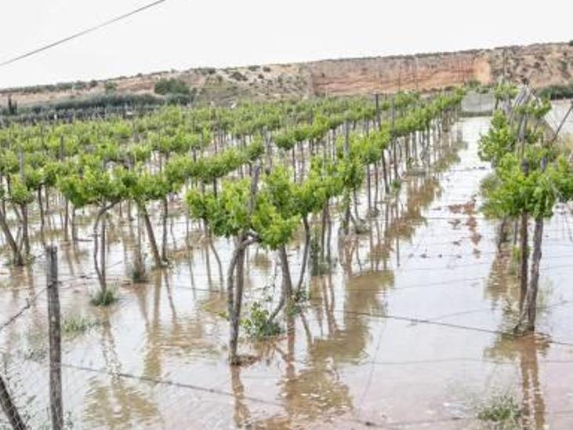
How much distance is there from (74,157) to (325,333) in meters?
26.5

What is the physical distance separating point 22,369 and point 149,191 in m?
5.95

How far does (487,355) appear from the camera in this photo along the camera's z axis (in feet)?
37.9

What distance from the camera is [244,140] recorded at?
33640 millimetres

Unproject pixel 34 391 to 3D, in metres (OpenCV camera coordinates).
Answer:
(-3.06, 2.13, 11.01)

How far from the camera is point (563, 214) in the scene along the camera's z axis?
68.5 feet

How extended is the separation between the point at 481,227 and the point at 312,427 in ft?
37.2

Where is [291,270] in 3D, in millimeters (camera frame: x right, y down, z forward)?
(101, 1021, 16862)

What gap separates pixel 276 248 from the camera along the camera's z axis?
1231 cm

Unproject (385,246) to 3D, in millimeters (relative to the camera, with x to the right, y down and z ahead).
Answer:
(2010, 646, 18603)

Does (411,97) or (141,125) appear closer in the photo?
(141,125)

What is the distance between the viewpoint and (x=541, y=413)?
379 inches

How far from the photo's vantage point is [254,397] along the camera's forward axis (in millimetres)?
10528

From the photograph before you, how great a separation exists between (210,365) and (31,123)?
42.3m

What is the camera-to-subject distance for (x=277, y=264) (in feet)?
54.0

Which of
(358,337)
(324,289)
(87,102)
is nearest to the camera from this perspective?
(358,337)

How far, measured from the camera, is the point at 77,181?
1688 centimetres

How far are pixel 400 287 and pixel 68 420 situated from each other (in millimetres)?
7201

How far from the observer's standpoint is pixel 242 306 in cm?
1427

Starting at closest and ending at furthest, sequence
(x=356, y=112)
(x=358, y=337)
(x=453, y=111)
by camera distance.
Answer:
(x=358, y=337) → (x=356, y=112) → (x=453, y=111)

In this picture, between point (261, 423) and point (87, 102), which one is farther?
point (87, 102)

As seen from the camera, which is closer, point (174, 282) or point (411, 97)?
point (174, 282)

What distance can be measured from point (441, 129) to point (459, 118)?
958cm
